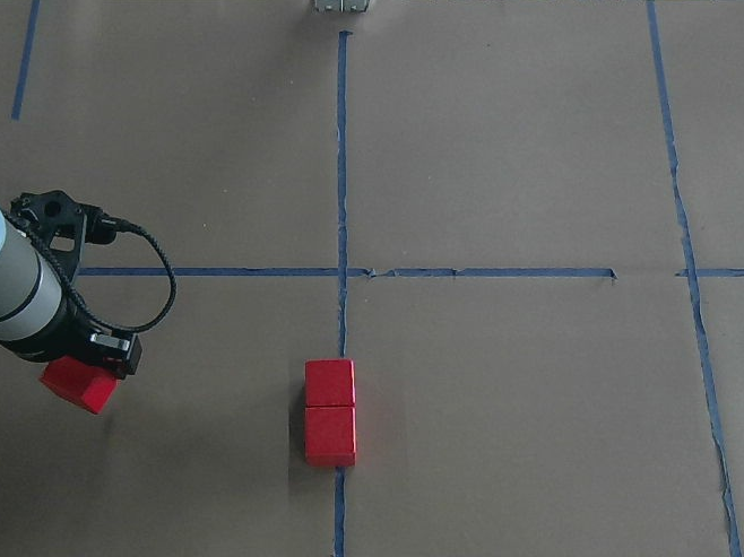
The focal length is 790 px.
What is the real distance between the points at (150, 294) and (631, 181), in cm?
57.8
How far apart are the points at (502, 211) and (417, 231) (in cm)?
10.3
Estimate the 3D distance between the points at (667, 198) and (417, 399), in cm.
39.2
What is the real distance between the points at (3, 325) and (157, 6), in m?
0.626
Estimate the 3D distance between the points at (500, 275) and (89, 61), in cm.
58.2
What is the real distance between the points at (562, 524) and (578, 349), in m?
0.193
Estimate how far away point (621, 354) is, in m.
0.864
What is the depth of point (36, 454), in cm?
82.0
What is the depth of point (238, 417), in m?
0.836
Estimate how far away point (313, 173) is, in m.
0.944
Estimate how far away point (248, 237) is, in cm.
91.0
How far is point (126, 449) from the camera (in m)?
0.823
